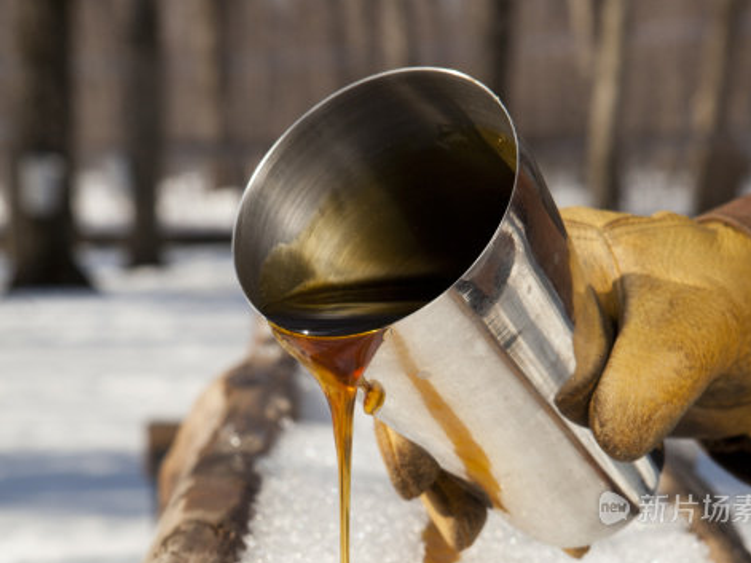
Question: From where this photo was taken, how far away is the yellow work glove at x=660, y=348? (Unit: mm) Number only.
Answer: 524

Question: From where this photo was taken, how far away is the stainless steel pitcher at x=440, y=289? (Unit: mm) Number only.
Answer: 537

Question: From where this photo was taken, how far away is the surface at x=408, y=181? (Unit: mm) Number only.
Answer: 538

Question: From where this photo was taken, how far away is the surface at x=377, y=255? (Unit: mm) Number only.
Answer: 537

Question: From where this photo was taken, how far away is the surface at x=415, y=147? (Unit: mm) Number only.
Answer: 535

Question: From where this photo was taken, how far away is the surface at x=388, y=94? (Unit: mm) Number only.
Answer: 522

